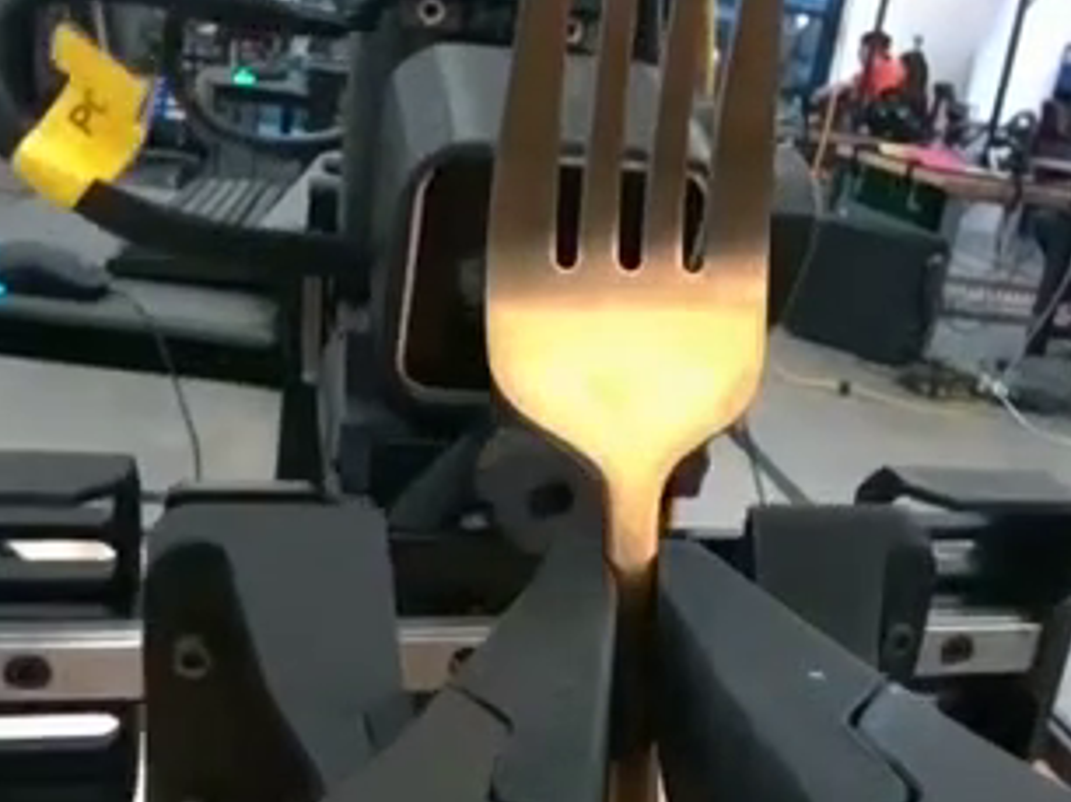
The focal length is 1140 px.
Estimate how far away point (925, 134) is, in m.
4.975
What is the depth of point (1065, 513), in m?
0.184
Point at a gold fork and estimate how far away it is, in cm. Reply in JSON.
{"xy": [628, 344], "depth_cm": 11.1}
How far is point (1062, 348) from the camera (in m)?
4.564
